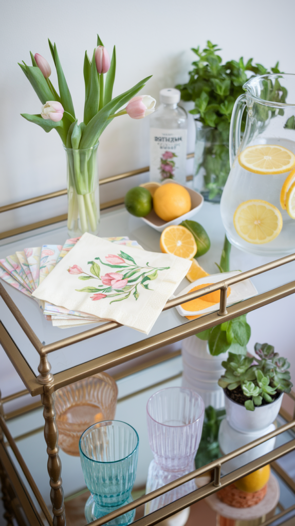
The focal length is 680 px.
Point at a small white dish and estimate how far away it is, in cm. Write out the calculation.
Location: (232, 299)
Endpoints: (176, 307), (252, 284)
Apparent size = √((252 - 176)² + (307 - 284)²) = 79 px
Actual size ≈ 11.1 cm
Distance from the camera = focal length · actual size / apparent size = 680 · 11.1 / 79 = 95.5 cm
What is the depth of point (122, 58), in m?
1.102
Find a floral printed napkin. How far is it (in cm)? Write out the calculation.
Location: (113, 282)
Endpoints: (40, 283), (178, 283)
Apparent size = 178 - 40 = 138 px
Actual size ≈ 18.3 cm
Distance from the camera = focal length · actual size / apparent size = 680 · 18.3 / 138 = 90.2 cm
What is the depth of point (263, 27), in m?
1.244
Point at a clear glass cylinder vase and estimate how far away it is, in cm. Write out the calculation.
Location: (83, 191)
Endpoints: (83, 149), (83, 233)
Apparent size = 233 - 149 = 84 px
Actual size ≈ 12.6 cm
Distance from the camera = focal length · actual size / apparent size = 680 · 12.6 / 84 = 102.0 cm
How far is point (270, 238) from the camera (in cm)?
97.6
